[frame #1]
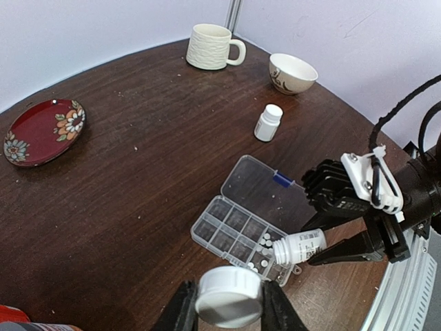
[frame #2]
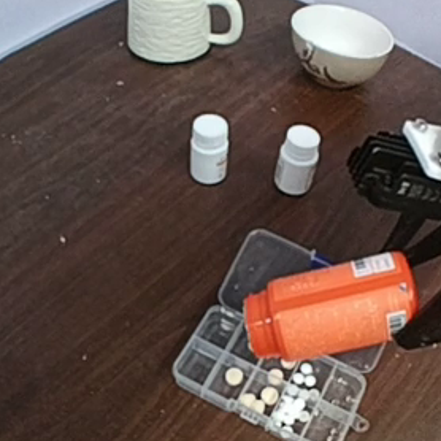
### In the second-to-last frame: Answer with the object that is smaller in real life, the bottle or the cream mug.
bottle

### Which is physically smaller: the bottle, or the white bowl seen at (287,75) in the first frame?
bottle

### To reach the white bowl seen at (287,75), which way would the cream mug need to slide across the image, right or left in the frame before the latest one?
right

